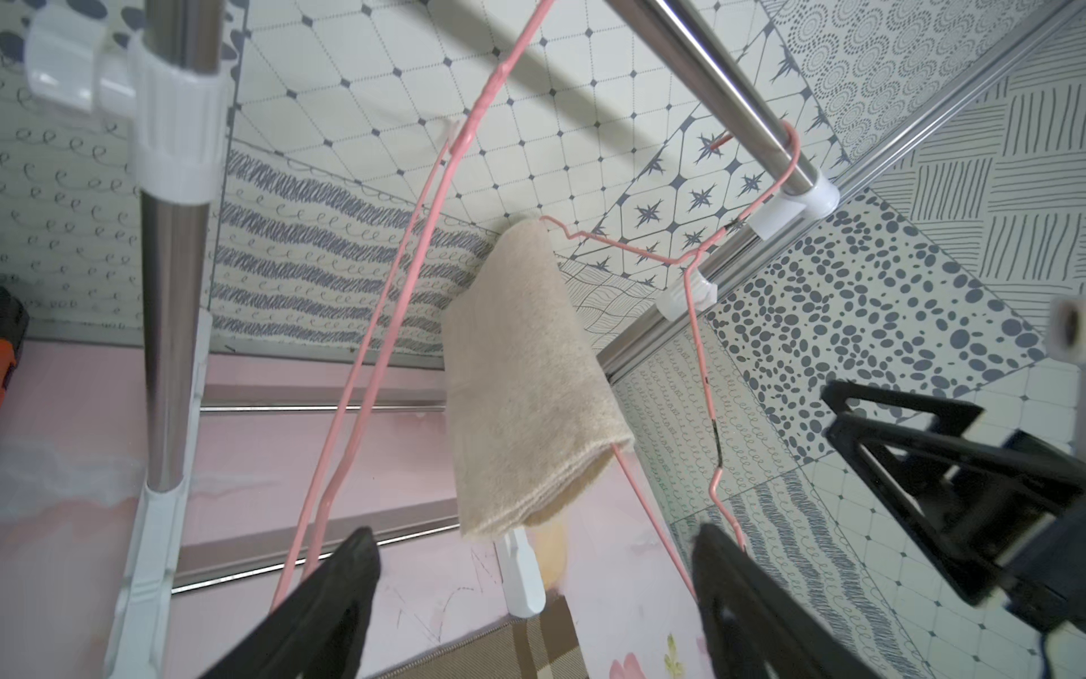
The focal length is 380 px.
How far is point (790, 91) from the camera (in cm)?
47.3
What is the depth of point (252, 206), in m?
0.374
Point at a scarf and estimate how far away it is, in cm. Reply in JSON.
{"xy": [523, 382], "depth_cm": 37.3}
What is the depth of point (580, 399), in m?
0.319
